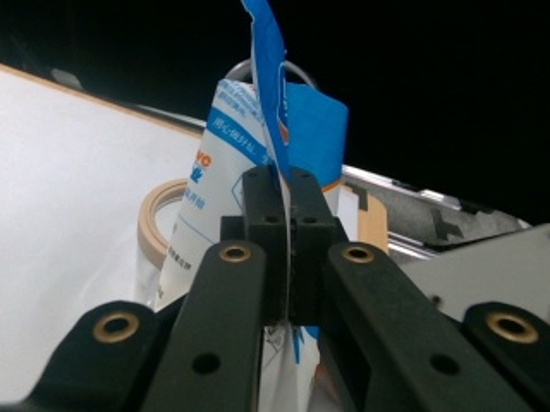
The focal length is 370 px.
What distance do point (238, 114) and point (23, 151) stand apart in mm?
339

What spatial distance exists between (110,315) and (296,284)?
0.144ft

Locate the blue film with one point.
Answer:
[270,103]

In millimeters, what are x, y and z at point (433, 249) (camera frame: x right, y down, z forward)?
(620, 172, 1501)

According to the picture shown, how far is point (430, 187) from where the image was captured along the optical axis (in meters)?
1.60

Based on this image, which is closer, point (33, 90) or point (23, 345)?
point (23, 345)

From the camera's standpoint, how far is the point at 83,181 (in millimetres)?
358

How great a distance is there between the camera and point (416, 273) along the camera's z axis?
0.480ft

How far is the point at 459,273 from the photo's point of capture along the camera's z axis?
14.4 cm

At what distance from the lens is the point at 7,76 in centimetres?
44.9

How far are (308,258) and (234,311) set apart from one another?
32 millimetres

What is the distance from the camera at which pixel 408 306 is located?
6.4cm

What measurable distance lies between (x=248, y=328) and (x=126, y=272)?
10.71 inches

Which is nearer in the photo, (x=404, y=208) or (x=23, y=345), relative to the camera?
(x=23, y=345)

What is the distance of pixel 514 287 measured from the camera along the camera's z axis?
140 millimetres

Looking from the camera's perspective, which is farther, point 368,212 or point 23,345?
point 368,212

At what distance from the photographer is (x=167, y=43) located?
133.9cm

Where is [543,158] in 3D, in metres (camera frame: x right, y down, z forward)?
(0.942, -0.166, 1.365)
